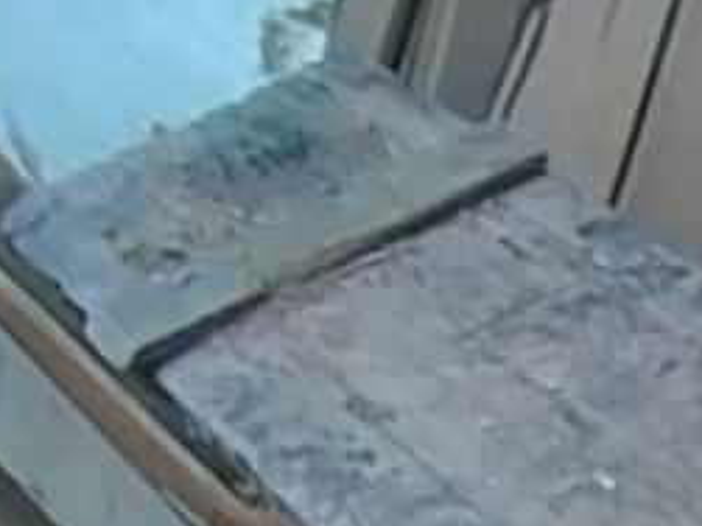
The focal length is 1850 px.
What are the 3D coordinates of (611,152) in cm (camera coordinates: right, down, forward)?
(19.2, -8.2, 135.9)

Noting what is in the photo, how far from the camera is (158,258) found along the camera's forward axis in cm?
71.5

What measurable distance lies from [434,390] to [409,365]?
17mm

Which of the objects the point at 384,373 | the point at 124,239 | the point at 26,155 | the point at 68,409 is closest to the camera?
the point at 384,373

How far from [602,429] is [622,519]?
0.138 ft

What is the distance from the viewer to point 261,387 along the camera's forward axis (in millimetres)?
647

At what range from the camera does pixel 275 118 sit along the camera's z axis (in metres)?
0.778

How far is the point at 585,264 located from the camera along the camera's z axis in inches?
26.64

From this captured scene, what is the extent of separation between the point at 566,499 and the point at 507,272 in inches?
4.74

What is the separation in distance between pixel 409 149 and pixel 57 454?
445 mm

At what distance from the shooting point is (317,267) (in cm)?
69.0

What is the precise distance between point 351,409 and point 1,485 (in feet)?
1.608

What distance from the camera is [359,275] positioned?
2.265 feet

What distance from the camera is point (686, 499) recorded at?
0.575m

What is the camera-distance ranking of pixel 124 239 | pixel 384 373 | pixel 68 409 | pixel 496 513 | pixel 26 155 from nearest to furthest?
pixel 496 513 → pixel 384 373 → pixel 124 239 → pixel 68 409 → pixel 26 155

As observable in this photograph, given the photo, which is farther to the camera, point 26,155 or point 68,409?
point 26,155

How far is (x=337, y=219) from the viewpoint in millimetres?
709

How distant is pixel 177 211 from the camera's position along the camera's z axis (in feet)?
2.418

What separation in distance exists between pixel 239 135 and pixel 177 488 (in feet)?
1.439

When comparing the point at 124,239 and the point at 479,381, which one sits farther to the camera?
the point at 124,239

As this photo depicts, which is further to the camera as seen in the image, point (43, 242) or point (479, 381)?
point (43, 242)

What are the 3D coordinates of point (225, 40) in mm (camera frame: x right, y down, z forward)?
(-92, -164, 1383)

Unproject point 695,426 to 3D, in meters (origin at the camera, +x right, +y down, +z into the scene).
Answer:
(0.113, 0.054, 0.600)
